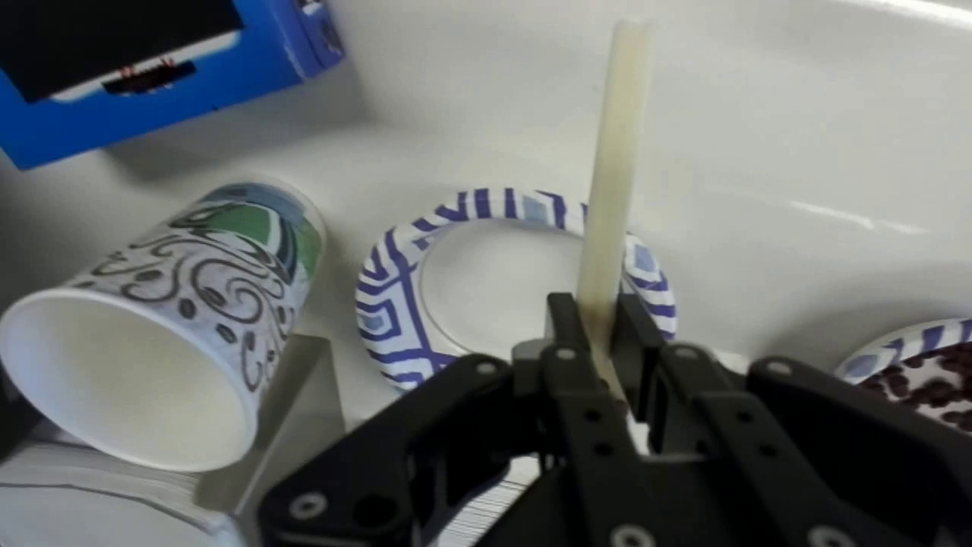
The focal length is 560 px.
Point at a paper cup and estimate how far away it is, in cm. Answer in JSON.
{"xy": [143, 346], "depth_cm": 21.7}
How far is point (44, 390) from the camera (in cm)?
20.2
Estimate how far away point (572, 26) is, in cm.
21.4
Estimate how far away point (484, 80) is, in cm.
23.0
